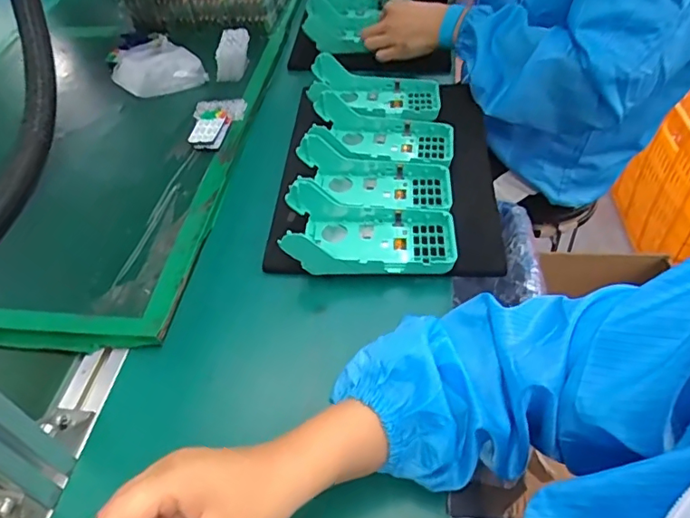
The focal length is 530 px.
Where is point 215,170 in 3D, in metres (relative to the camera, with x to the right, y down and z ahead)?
(-0.155, -0.106, 0.639)

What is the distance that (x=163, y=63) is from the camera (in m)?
0.758

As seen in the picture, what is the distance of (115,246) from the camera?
1.882 feet

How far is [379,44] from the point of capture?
752 mm

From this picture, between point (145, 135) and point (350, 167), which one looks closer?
point (350, 167)

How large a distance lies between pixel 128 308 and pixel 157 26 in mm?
577

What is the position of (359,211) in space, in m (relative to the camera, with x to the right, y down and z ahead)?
(0.016, -0.050, 0.562)

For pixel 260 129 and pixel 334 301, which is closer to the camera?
pixel 334 301

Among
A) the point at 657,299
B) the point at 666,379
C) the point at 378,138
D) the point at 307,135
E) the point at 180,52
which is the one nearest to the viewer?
the point at 666,379

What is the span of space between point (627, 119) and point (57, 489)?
741mm

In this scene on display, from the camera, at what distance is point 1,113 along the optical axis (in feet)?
2.936

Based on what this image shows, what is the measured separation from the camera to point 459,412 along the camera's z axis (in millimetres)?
380

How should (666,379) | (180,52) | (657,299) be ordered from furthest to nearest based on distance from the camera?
(180,52), (657,299), (666,379)

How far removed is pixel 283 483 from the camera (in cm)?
32.9

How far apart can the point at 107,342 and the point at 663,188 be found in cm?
134.9

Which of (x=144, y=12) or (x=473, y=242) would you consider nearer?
(x=473, y=242)

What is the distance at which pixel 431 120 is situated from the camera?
2.201 feet

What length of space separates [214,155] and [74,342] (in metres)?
0.275

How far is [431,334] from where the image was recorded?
15.87 inches

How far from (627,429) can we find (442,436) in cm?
11.5

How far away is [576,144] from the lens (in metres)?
0.810

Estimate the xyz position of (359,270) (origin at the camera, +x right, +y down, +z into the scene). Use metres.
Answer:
(0.014, 0.011, 0.522)

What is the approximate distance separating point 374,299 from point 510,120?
346 mm
